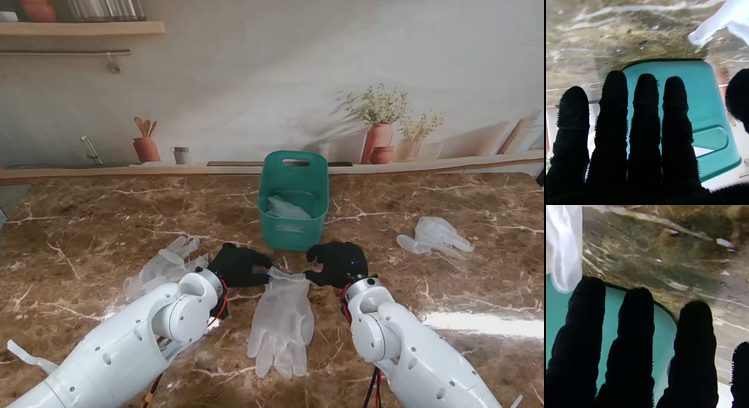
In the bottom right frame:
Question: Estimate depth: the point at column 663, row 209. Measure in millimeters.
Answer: 116 millimeters

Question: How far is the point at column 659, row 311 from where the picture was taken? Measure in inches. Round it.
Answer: 9 inches

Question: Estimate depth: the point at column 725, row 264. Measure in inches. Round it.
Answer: 6 inches

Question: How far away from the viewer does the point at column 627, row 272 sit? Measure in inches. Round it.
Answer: 8 inches

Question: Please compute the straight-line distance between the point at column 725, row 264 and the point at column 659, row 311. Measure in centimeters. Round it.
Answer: 11 centimeters

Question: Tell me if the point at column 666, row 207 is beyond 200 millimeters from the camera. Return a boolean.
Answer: false

